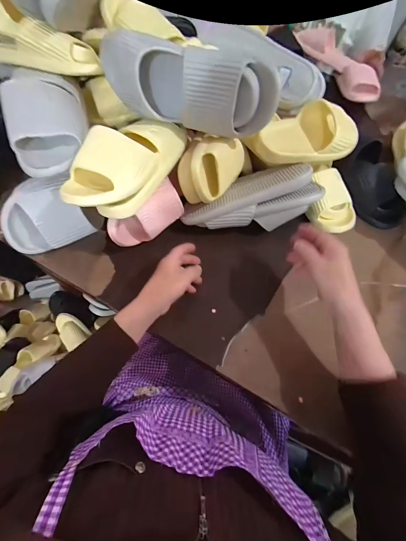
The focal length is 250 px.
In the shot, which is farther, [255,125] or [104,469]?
[255,125]

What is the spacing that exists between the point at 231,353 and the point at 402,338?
306mm

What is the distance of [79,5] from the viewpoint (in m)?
0.427

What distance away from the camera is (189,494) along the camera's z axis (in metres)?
0.199

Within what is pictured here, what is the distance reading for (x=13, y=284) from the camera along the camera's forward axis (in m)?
1.105

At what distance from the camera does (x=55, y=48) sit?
418mm

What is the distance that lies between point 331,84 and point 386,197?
19.43 inches

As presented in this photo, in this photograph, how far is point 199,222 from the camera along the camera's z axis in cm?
47.7

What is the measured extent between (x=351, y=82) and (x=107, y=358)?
0.948 m

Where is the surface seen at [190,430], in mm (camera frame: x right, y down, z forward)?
(-14, 176, 270)

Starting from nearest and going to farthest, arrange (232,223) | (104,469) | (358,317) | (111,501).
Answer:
(111,501), (104,469), (358,317), (232,223)

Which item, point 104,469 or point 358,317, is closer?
point 104,469

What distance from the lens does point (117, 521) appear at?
16.6cm

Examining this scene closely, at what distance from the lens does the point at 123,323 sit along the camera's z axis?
13.63 inches

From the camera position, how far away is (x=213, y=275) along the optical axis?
48.1 centimetres

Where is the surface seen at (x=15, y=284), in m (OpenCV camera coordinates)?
(-0.847, 0.065, 1.112)

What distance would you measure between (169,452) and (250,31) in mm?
740

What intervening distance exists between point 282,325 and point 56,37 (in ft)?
2.000

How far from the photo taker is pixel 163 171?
0.396 metres

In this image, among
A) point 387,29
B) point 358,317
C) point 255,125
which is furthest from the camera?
point 387,29

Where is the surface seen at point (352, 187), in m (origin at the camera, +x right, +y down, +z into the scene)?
(0.325, -0.180, 0.535)

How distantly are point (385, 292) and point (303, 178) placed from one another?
0.859 ft

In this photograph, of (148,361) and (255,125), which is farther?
(148,361)
